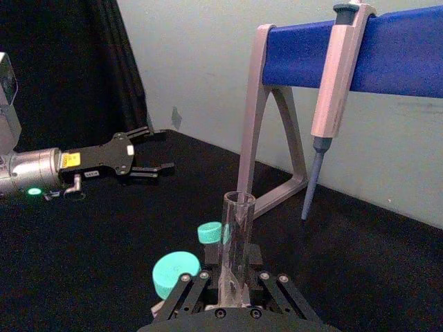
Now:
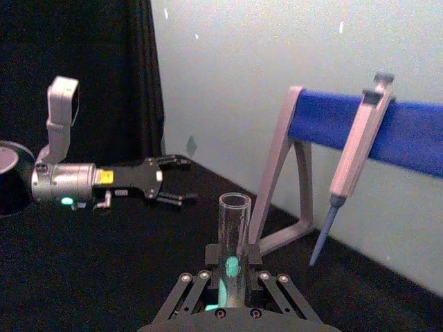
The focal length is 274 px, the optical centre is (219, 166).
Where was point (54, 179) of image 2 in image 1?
[13, 170]
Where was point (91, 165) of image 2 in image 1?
[53, 150]
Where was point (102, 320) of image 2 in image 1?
[90, 308]
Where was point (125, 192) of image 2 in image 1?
[96, 172]
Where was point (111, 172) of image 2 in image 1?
[77, 154]
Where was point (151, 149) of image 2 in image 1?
[136, 126]
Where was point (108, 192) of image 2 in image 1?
[77, 175]
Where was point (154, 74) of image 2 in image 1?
[124, 47]
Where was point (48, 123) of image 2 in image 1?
out of view
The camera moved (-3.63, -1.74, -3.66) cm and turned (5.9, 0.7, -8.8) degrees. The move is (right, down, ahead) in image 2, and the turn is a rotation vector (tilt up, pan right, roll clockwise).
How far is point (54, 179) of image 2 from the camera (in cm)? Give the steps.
Same point in image 1: (13, 170)
Lens distortion: small
Corrected for the turn = (13, 170) rotated by (-5.9, -0.7, 8.8) degrees = (7, 166)
Parallax in x = 7 − 54 = -47 px
Pixels from centre = 7 − 219 = -212 px
Depth = (focal length × move right − pixels from centre × move ahead) ÷ parallax = (274 × (-3.63) − (-212) × (-3.66)) ÷ (-47) = (-994.62 − 775.92) ÷ (-47) = -1770.54 ÷ (-47) = 37.7 cm
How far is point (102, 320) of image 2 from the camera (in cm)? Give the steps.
Same point in image 1: (90, 308)
Lens distortion: small
Corrected for the turn = (90, 308) rotated by (-5.9, -0.7, 8.8) degrees = (54, 323)
Parallax in x = 54 − 102 = -48 px
Pixels from centre = 54 − 219 = -165 px
Depth = (focal length × move right − pixels from centre × move ahead) ÷ parallax = (274 × (-3.63) − (-165) × (-3.66)) ÷ (-48) = (-994.62 − 603.9) ÷ (-48) = -1598.52 ÷ (-48) = 33.3 cm
